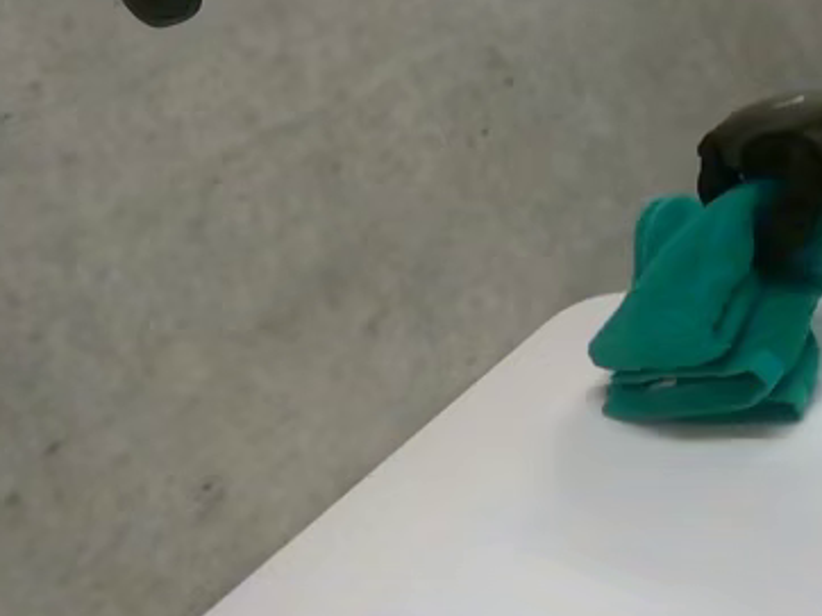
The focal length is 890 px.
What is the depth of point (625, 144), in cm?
110.6
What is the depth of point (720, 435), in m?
0.558
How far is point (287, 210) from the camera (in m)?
0.777
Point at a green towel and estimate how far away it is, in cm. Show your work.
Position in the image: (707, 339)
Edge pixels: (692, 419), (739, 187)
Size in the image = sqrt((739 - 692)**2 + (419 - 187)**2) = 237 px
Physical size ~ 15.7 cm
Depth = focal length * physical size / size in the image = 890 * 15.7 / 237 = 59.0 cm
